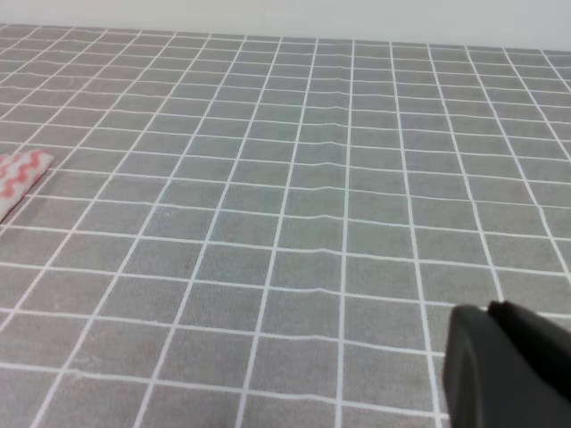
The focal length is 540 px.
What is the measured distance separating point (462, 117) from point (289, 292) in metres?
0.309

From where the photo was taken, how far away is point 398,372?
0.926ft

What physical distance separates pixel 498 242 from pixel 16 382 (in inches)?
12.04

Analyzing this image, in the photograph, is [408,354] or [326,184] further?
[326,184]

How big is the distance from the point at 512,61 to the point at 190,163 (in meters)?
0.442

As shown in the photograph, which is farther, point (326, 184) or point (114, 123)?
point (114, 123)

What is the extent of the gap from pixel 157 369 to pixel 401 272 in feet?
0.530

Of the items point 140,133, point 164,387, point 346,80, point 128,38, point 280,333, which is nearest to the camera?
point 164,387

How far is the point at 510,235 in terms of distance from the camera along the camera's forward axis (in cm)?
37.9

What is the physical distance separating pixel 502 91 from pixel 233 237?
0.383m

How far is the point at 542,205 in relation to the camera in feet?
1.346

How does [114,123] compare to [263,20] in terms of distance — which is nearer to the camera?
[114,123]

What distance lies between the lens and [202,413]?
26.2 centimetres

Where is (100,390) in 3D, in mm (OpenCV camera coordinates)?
(-87, 81, 272)

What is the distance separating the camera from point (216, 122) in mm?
523

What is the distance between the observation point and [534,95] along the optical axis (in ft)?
1.904

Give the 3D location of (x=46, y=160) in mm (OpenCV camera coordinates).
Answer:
(-190, -58, 455)

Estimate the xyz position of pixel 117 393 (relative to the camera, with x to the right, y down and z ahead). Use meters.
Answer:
(-0.078, 0.082, 0.271)

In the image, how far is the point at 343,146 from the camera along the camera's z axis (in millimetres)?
485

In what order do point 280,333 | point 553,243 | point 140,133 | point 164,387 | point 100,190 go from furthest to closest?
1. point 140,133
2. point 100,190
3. point 553,243
4. point 280,333
5. point 164,387

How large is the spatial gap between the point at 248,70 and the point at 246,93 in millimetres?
65

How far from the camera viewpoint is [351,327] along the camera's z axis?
1.006 feet

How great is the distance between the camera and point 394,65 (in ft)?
2.142
